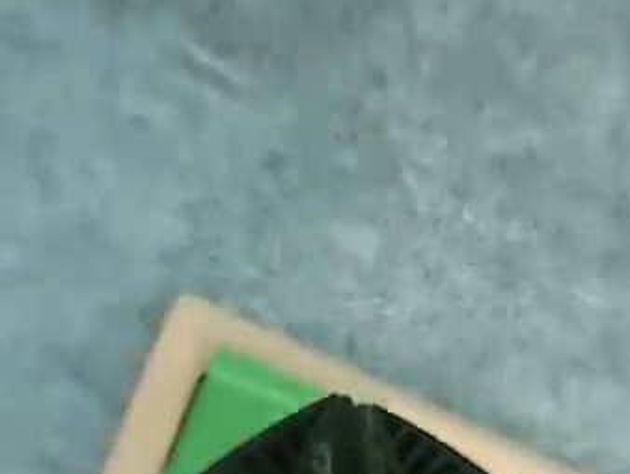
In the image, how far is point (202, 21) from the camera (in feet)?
0.53

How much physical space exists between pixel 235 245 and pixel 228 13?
43 mm

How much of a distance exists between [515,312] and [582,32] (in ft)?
0.18

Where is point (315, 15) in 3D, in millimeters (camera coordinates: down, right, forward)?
(-41, 0, 159)

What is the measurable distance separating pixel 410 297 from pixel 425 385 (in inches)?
0.70

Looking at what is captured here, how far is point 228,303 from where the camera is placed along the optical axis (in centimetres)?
16.7

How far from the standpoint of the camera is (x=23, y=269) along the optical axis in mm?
171

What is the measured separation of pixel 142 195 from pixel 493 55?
0.235 feet

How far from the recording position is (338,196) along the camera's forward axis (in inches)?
6.37

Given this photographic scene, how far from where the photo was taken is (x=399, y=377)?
16.4 centimetres

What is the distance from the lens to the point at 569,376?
15.9cm

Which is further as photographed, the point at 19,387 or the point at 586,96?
the point at 19,387

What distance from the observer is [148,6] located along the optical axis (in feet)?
0.53

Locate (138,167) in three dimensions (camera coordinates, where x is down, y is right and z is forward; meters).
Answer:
(-0.013, -0.033, 0.166)

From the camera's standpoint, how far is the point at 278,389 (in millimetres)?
162

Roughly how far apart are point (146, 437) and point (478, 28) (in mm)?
101

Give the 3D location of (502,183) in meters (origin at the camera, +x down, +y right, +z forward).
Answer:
(-0.010, 0.036, 0.157)

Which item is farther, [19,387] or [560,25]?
[19,387]

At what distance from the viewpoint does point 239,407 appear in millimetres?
162

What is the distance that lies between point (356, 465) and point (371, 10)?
0.09 meters
